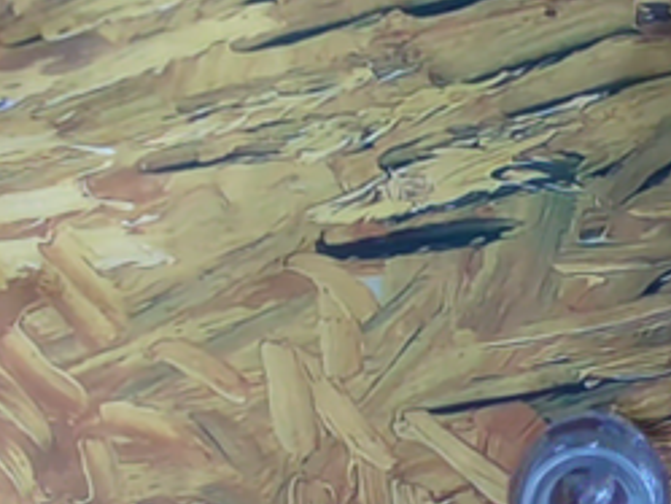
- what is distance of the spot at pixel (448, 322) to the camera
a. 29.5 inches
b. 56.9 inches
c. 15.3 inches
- c
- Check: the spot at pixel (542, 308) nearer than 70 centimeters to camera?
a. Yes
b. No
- a
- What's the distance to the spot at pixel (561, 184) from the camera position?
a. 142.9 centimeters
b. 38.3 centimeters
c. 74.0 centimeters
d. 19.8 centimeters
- b
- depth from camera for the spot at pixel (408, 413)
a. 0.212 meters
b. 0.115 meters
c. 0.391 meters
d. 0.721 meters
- c
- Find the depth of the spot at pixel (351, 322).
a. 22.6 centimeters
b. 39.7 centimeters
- b
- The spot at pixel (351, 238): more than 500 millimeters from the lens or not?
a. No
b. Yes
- a
